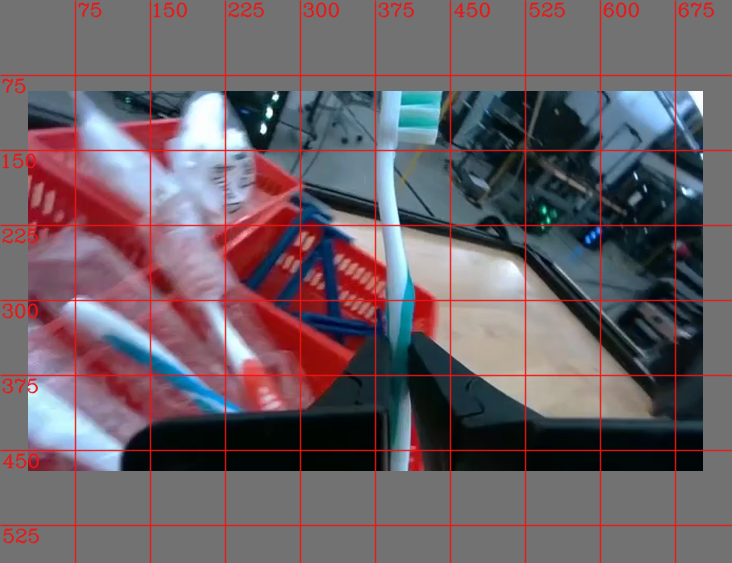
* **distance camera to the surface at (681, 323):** 25.0 cm
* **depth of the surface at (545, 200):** 440.1 cm
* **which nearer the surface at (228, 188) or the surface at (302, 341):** the surface at (302, 341)
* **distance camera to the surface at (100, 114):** 18.5 cm
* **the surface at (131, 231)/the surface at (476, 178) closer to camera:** the surface at (131, 231)
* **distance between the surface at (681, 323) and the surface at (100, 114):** 40.2 cm
